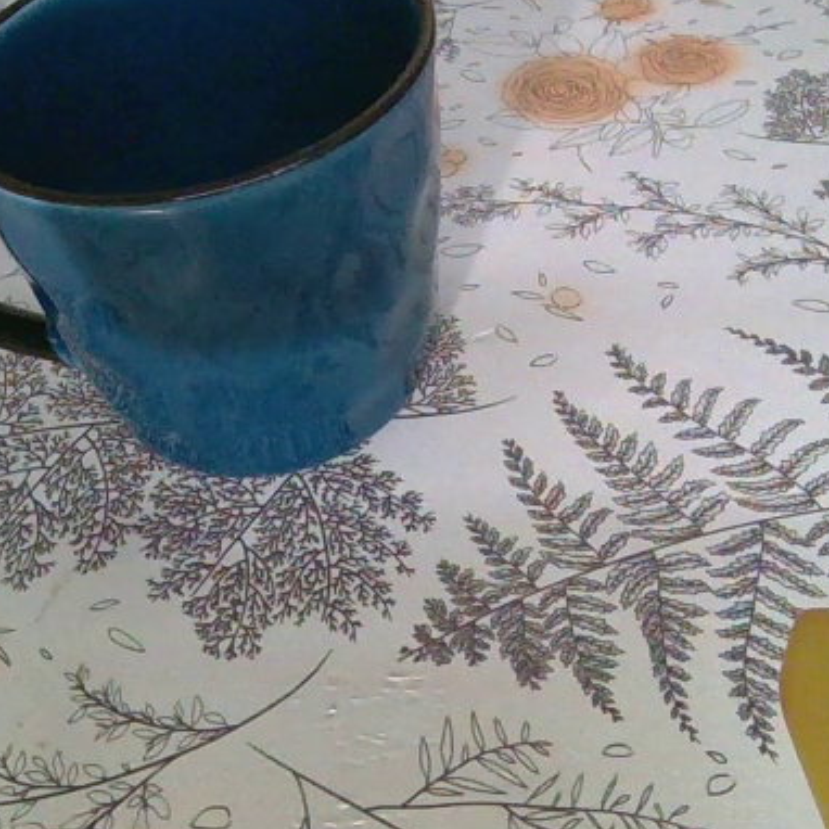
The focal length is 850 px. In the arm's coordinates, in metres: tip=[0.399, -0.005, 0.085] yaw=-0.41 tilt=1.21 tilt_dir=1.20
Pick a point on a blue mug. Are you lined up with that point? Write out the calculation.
Blue mug: pixel (189, 129)
Going straight down, the gripper lands at: (401, 826)
Gap right in the image ≈ -0.038 m
Gap up in the image ≈ 0.128 m
Image right, in the arm's axes = (cos(yaw), sin(yaw)) = (cos(-0.41), sin(-0.41)) = (0.917, -0.399)
Image up, in the arm's axes = (-sin(yaw), cos(yaw)) = (0.399, 0.917)
Move = gap right * image right + gap up * image up = -0.038 * (0.917, -0.399) + 0.128 * (0.399, 0.917) = (0.016, 0.133) m
New position = tip + move = (0.399, -0.005) + (0.016, 0.133) = (0.415, 0.128) m
Length of the move = sqrt(0.016^2 + 0.133^2) = 0.134 m
Lined up (within 0.02 m)? 0.134 >= 0.02, so no
